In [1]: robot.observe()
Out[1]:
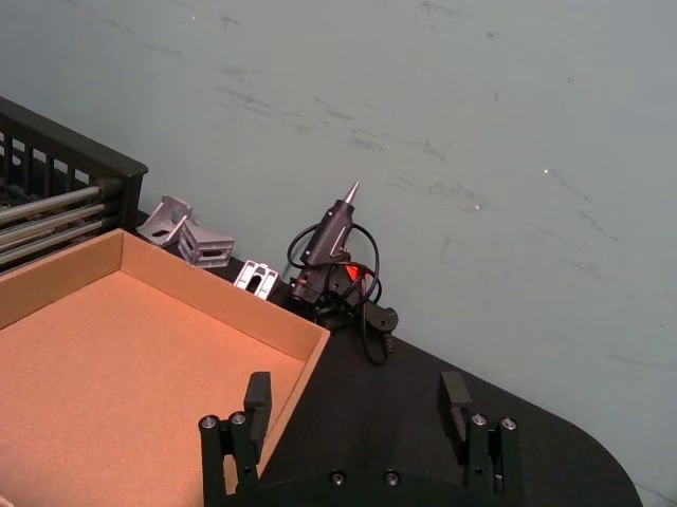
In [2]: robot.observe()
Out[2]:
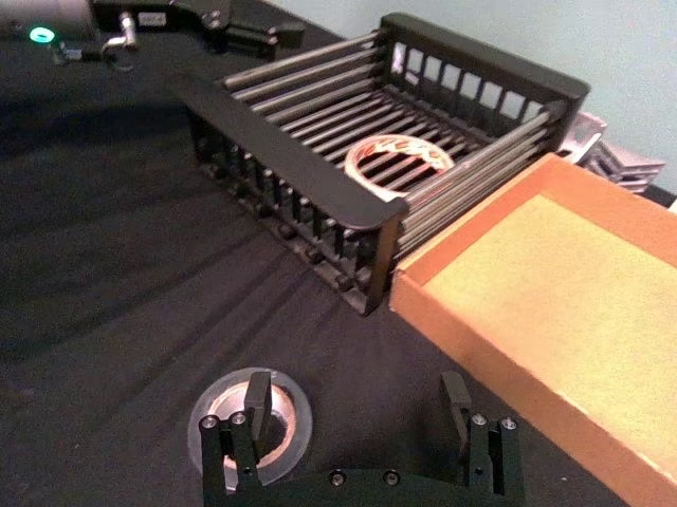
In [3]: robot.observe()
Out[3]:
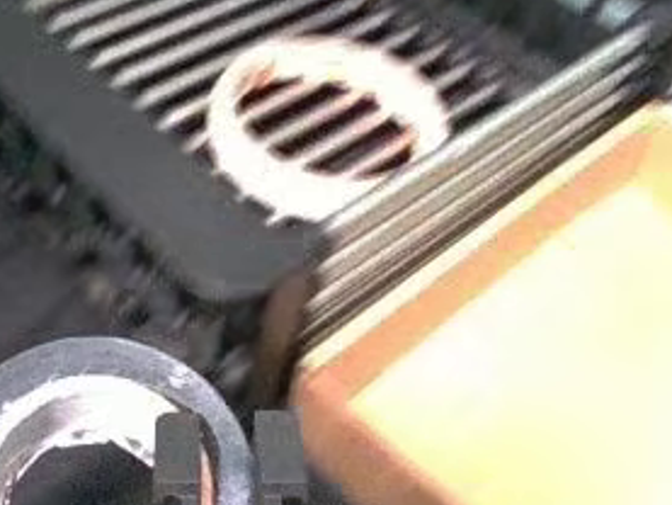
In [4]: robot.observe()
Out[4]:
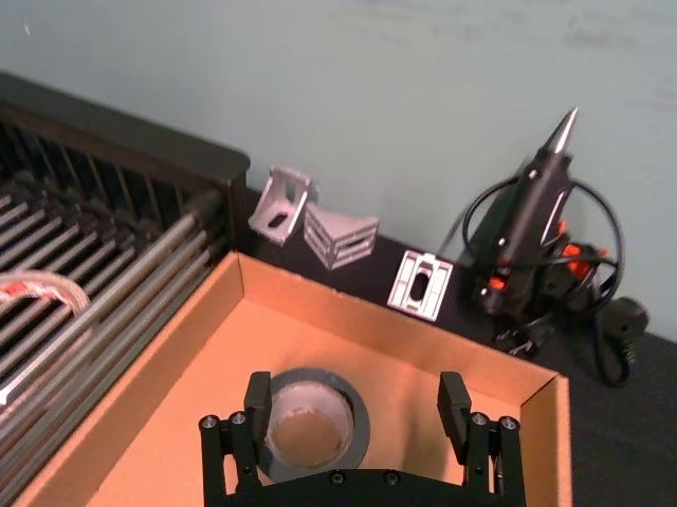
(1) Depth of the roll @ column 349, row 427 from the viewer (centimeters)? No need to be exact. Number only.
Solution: 21
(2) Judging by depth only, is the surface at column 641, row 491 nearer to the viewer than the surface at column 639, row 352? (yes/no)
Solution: Yes
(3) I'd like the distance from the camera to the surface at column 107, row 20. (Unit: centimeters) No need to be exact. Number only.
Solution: 32
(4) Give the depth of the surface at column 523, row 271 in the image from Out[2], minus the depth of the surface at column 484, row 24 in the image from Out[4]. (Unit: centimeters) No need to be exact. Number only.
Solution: 8
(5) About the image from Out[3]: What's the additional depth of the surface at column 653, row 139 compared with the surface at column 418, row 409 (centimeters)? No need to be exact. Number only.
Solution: 8
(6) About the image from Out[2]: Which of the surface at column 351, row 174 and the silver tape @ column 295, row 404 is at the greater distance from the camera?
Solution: surface at column 351, row 174
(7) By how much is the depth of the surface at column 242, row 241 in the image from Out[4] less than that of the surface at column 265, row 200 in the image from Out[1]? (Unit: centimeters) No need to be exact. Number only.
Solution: 16
